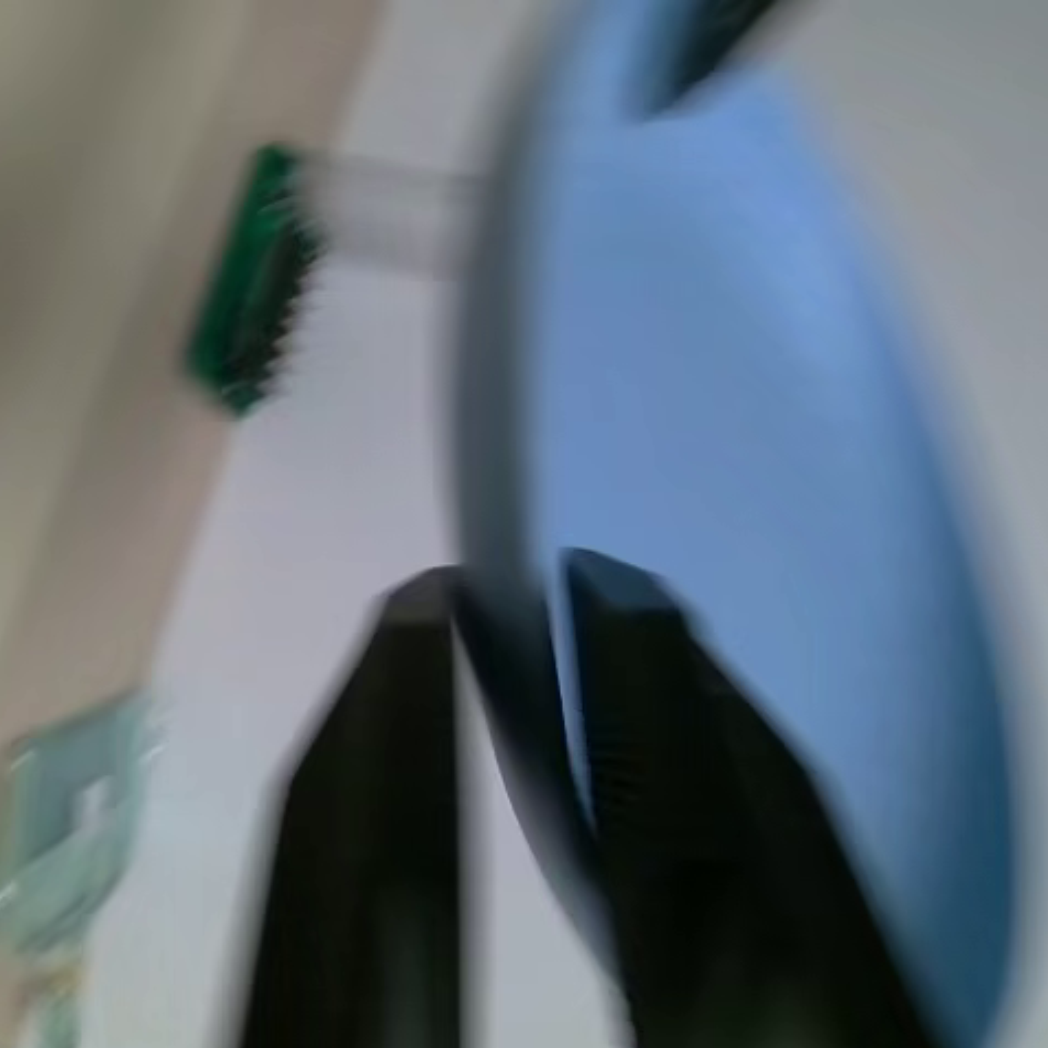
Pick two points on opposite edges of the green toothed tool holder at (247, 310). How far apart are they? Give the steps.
Actual size ≈ 16.2 cm
Edges: (216, 400), (302, 157)
Size in the image = √((302 - 216)² + (400 - 157)²) = 258 px
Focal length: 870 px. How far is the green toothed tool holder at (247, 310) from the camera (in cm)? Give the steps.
Distance = focal length × actual size / size in the image = 870 × 16.2 / 258 = 54.6 cm
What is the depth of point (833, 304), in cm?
19.2
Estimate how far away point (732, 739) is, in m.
0.071
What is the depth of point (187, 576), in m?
0.596
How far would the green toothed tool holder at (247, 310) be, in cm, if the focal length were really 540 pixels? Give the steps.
Distance = focal length × actual size / size in the image = 540 × 16.2 / 258 = 33.9 cm
